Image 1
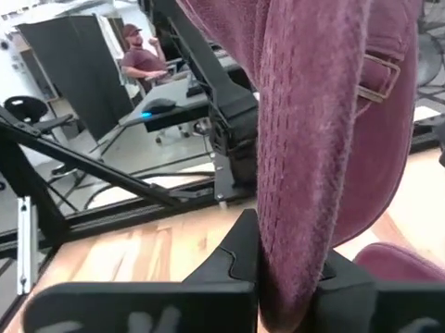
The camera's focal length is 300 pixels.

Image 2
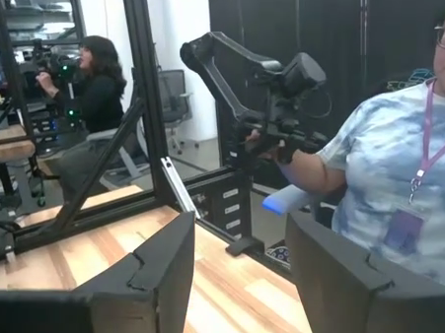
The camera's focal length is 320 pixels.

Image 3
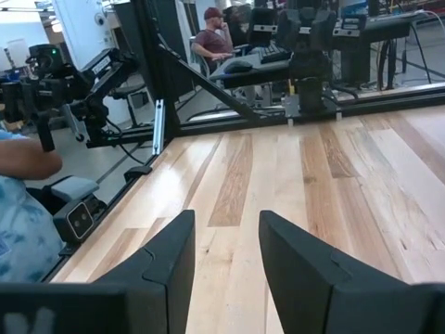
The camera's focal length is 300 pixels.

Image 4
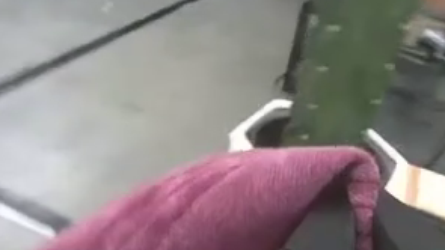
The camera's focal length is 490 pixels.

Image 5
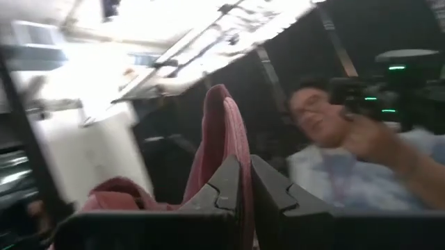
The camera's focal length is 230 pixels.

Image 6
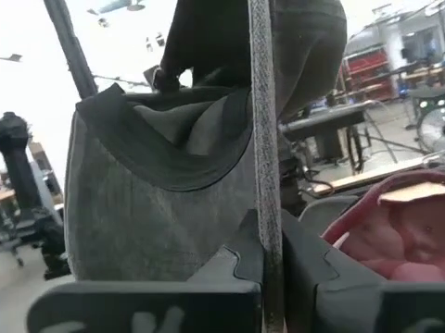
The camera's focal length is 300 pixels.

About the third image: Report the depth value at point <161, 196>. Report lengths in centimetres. Around 52.2 cm.
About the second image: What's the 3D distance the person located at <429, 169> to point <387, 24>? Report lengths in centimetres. It comes to 151.5 cm.
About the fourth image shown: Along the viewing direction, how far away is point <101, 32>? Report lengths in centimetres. The camera is 281.4 cm from point <101, 32>.
